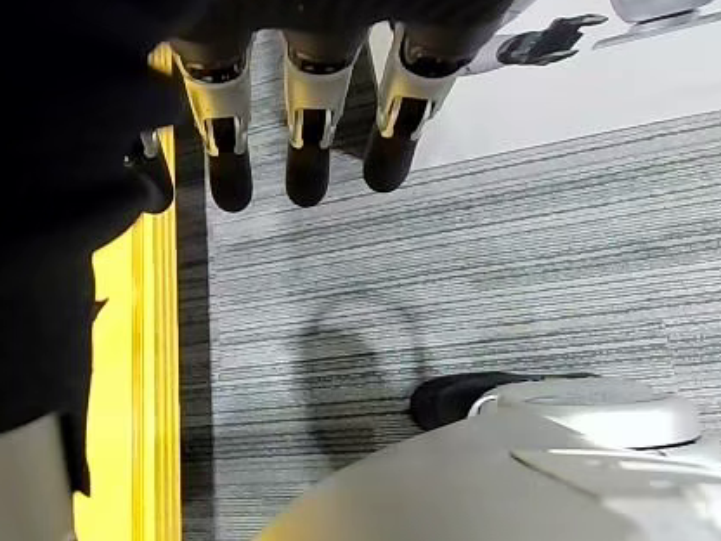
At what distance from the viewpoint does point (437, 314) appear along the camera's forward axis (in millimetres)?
566

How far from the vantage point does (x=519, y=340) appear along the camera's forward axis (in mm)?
545

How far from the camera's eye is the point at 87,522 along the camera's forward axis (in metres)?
0.371

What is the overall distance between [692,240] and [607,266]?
7.4 centimetres

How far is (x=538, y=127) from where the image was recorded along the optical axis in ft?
1.807

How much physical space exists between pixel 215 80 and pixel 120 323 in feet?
1.146

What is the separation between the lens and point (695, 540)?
9.6 cm

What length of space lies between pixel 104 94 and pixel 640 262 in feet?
1.863

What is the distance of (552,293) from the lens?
0.547 metres

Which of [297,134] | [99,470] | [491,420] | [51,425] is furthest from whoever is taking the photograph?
[99,470]

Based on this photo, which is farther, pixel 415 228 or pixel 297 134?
pixel 415 228

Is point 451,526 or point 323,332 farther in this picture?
point 323,332

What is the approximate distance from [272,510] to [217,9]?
572mm

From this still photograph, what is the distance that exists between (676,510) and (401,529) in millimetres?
66

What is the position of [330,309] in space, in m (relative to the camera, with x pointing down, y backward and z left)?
(0.044, -0.590, 0.037)

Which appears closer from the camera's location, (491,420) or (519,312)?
(491,420)

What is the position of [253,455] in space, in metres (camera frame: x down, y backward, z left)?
(0.209, -0.570, 0.121)

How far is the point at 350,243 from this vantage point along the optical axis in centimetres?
60.1

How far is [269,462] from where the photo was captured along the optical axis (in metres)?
0.566

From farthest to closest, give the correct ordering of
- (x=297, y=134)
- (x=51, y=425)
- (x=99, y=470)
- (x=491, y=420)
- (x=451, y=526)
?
1. (x=99, y=470)
2. (x=491, y=420)
3. (x=297, y=134)
4. (x=451, y=526)
5. (x=51, y=425)

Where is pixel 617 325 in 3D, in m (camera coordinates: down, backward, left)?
(0.052, -0.530, -0.235)

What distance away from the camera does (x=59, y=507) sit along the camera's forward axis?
5.8 centimetres

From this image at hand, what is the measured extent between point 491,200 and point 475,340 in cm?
14.9
